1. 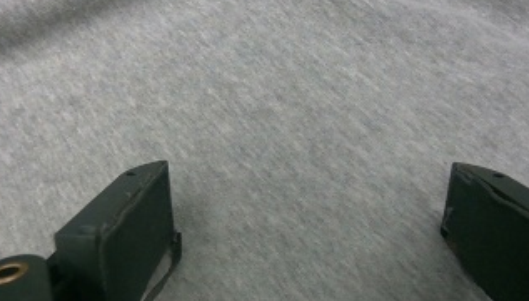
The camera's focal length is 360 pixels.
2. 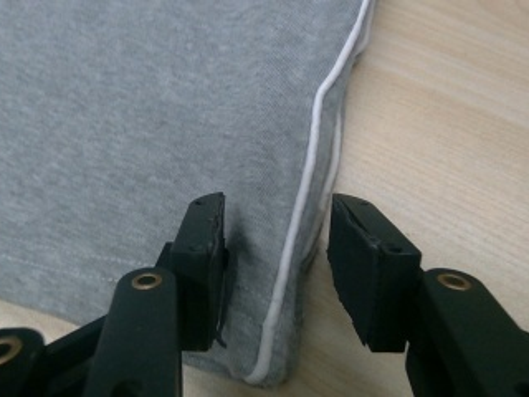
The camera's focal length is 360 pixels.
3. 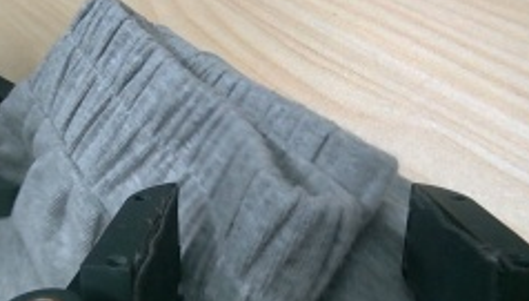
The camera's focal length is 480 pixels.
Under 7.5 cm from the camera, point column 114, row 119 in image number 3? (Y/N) N
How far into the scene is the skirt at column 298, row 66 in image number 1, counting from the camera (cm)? 12.9 cm
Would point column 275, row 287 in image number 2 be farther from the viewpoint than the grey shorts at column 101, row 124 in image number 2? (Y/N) N
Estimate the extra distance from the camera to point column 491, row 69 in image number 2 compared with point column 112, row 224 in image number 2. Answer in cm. 3.8 cm
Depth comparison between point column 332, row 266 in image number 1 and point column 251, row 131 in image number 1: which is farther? point column 251, row 131 in image number 1
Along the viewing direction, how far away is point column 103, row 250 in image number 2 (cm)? 9.6 cm
